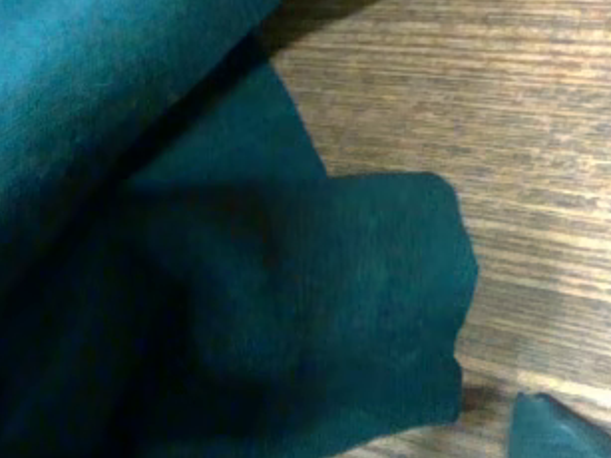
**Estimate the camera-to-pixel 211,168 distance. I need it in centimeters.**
I'd estimate 13.2 centimeters.

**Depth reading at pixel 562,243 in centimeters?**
Its depth is about 11.4 centimeters.

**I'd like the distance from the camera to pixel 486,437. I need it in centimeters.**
Maybe 10.7 centimeters.

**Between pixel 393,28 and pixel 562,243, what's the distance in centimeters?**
It's about 6.0 centimeters.

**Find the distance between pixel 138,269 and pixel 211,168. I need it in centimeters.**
2.5 centimeters

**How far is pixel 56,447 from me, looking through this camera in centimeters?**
Somewhere near 11.7 centimeters.

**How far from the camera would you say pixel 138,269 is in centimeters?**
Depth: 12.4 centimeters.

